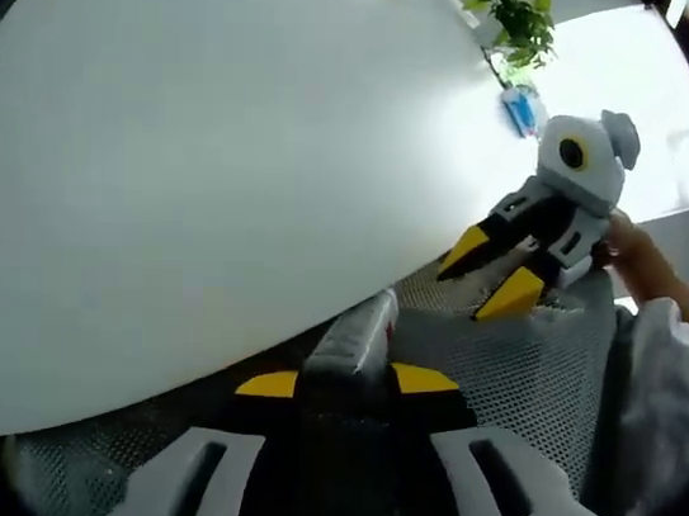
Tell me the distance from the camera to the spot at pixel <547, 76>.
The photo places the spot at pixel <547, 76> at a depth of 52.5 in.
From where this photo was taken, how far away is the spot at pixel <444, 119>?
The depth of the spot at pixel <444, 119> is 10.2 in.
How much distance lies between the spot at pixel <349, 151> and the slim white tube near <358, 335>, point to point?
The spot at pixel <349, 151> and the slim white tube near <358, 335> are 4.3 in apart.
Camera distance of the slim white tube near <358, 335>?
The photo places the slim white tube near <358, 335> at a depth of 4.8 in.
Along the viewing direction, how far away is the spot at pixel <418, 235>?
The spot at pixel <418, 235> is at a depth of 7.6 in.
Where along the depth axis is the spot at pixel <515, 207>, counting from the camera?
The distance from the camera to the spot at pixel <515, 207> is 7.0 in.
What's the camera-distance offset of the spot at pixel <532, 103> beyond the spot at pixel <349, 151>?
How much farther the spot at pixel <532, 103> is than the spot at pixel <349, 151> from the camera: 15.9 in.
